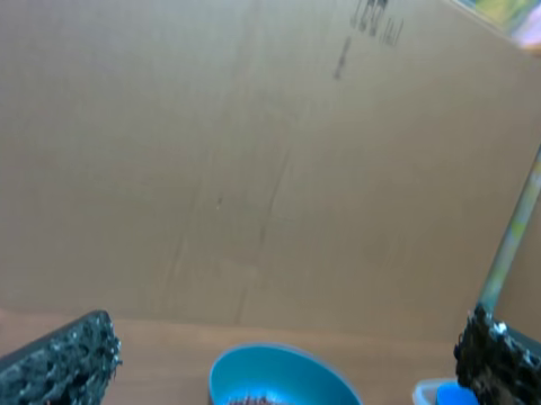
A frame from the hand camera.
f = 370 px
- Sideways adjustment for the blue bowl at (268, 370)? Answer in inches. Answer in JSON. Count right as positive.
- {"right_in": -1.4}
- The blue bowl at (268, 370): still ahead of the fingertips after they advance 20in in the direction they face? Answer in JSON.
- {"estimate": false}
